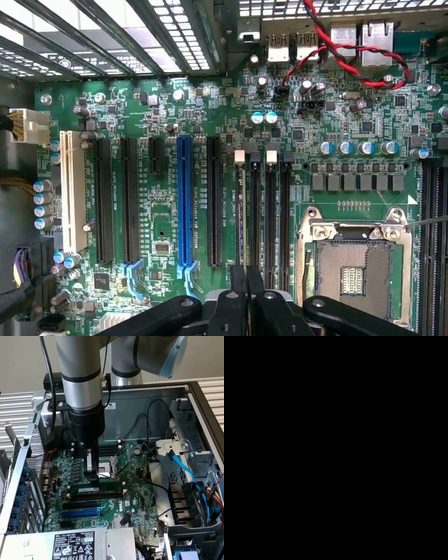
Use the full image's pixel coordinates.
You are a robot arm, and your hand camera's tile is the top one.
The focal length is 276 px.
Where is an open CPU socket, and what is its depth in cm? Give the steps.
Location: (357, 269)
Endpoints: (297, 262), (410, 267)
Apparent size = sqrt((410 - 297)**2 + (267 - 262)**2) = 113 px
True size ~ 7.6 cm
Depth = focal length * true size / apparent size = 276 * 7.6 / 113 = 18.6 cm
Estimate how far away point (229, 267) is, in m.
0.197
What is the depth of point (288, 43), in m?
0.170
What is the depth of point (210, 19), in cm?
12.3
